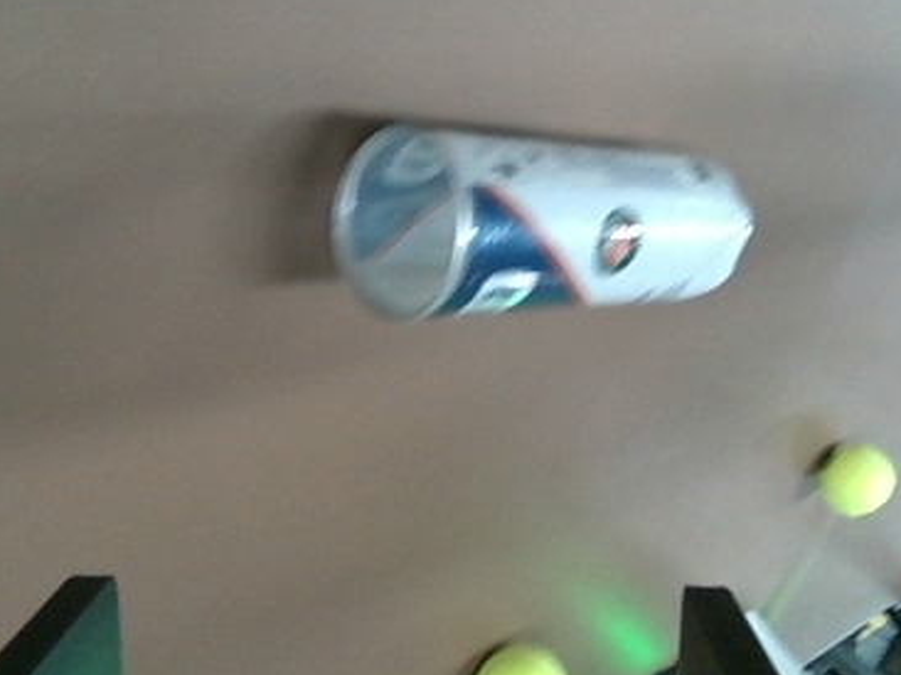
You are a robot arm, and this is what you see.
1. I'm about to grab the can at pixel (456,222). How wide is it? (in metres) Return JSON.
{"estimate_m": 0.067}
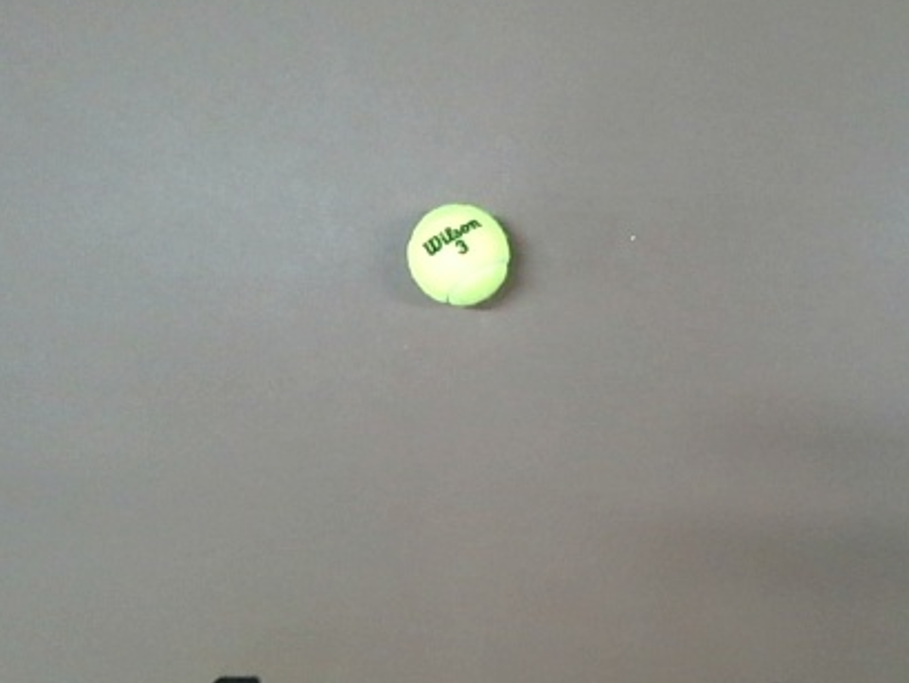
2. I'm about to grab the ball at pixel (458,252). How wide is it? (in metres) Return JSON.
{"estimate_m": 0.067}
